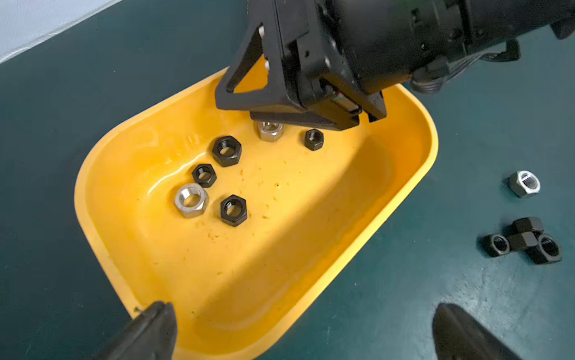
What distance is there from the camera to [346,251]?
0.171 m

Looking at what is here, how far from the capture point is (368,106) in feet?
0.545

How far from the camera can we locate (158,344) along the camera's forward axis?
9.1 cm

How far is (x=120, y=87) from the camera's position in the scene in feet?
0.948

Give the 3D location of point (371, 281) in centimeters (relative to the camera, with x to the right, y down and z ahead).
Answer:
(6.9, 7.7, 22.7)

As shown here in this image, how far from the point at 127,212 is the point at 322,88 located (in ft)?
0.584

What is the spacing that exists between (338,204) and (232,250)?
9.7cm

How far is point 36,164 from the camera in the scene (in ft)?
0.815

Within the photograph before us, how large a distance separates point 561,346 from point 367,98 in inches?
9.79

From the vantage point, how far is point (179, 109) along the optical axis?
8.58 inches

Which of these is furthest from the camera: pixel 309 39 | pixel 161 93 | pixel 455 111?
pixel 455 111

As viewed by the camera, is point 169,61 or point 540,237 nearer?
point 540,237

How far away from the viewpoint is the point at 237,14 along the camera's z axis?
1.151 ft

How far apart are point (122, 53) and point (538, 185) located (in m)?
0.458

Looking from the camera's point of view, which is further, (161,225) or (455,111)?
(455,111)

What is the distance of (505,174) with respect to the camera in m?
0.282

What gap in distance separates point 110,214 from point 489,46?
0.246m

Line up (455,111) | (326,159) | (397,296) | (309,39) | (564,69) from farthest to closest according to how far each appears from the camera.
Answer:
1. (564,69)
2. (455,111)
3. (326,159)
4. (397,296)
5. (309,39)

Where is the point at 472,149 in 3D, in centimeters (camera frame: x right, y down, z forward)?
(20.5, -3.2, 29.3)

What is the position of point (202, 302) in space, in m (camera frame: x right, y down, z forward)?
(-0.061, 0.082, 0.211)

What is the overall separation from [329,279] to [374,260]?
87mm

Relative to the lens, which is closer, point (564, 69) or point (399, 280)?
point (399, 280)

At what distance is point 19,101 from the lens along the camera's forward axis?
273 mm
